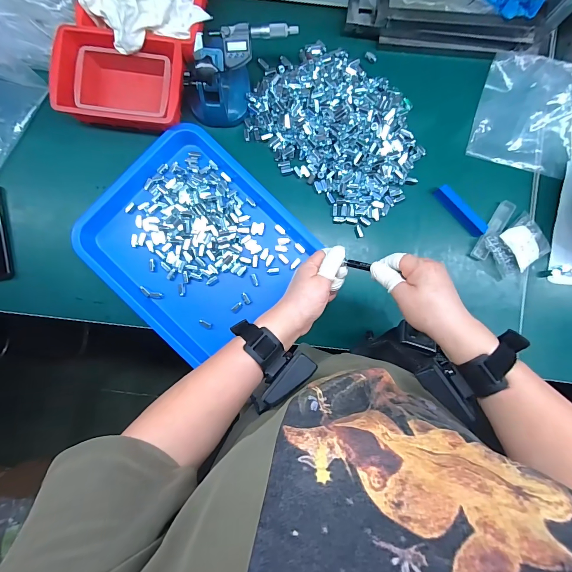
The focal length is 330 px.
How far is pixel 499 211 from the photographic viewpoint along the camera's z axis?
583 mm

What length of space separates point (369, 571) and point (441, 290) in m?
0.244

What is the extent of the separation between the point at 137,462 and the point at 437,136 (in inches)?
25.76

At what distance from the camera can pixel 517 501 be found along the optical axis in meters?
0.197

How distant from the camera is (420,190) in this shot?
1.910 ft

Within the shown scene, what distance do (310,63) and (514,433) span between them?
0.615m

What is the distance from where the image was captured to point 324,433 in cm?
23.9

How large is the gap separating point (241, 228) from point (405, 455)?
440 millimetres

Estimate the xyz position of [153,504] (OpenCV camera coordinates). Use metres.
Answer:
(-0.092, 0.153, 0.227)

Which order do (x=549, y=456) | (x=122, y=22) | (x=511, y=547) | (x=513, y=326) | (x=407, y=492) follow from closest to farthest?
(x=511, y=547) < (x=407, y=492) < (x=549, y=456) < (x=122, y=22) < (x=513, y=326)

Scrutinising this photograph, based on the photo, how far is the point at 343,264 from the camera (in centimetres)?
39.9

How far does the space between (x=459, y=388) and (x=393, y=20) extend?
577 millimetres

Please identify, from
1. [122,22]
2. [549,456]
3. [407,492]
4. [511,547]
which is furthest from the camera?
[122,22]

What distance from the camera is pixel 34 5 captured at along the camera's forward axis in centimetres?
52.3

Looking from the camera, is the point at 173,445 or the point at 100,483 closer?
the point at 100,483

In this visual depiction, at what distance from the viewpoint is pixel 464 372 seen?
0.327 meters

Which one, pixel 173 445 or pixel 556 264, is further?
pixel 556 264

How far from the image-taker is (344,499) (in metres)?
0.201

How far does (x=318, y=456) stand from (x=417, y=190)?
1.668 feet

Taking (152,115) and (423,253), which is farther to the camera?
(423,253)

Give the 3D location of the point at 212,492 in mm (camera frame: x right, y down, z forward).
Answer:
(-48, 135, 214)

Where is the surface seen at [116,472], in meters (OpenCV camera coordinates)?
(-0.131, 0.145, 0.252)

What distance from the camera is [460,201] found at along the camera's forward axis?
57.3 centimetres
